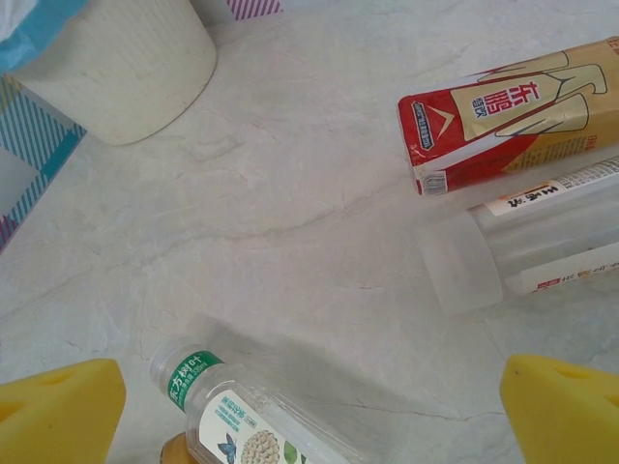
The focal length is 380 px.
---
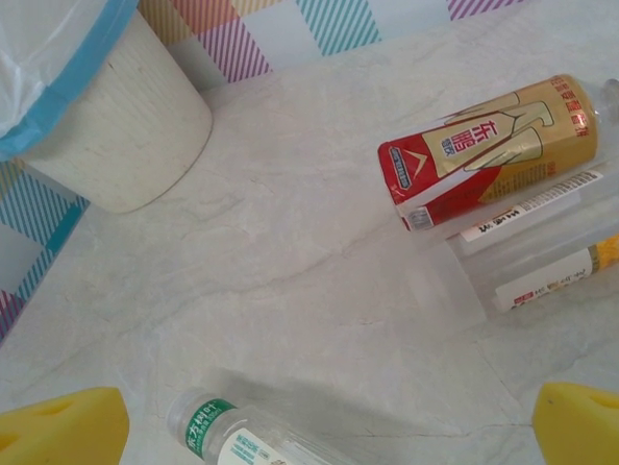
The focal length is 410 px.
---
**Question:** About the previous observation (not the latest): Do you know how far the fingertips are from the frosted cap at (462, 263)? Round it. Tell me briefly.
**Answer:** Close to 0.14 meters.

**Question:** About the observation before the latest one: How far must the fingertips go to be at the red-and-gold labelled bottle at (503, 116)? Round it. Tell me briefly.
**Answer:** 0.21 meters away.

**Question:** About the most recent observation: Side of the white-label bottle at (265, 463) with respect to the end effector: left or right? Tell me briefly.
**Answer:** It's left for the white-label bottle at (265, 463).

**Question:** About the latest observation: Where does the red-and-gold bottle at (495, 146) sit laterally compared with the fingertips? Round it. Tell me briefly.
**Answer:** I'd say 0.11 meters to the right.

